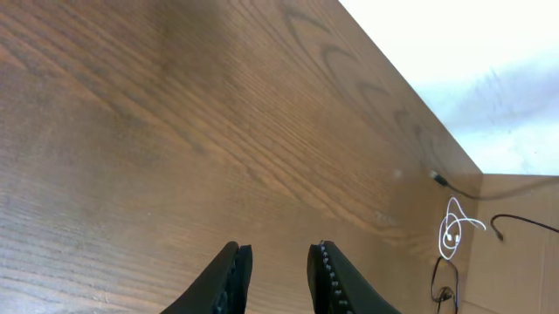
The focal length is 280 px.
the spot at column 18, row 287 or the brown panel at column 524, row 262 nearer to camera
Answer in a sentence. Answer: Between the spot at column 18, row 287 and the brown panel at column 524, row 262, the one closer to the camera is the spot at column 18, row 287.
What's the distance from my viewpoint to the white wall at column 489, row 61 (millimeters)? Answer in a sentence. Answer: The estimated depth of the white wall at column 489, row 61 from the camera is 516 millimeters.
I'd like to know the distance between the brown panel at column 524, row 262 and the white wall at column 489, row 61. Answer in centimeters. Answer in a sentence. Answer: The brown panel at column 524, row 262 and the white wall at column 489, row 61 are 61.3 centimeters apart.
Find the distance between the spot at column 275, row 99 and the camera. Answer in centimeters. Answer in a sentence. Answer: In camera coordinates, the spot at column 275, row 99 has a depth of 40.9 centimeters.
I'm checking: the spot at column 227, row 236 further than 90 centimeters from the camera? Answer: No.
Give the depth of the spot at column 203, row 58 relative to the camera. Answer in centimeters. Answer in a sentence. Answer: Seen from the camera, the spot at column 203, row 58 lies at a depth of 34.3 centimeters.
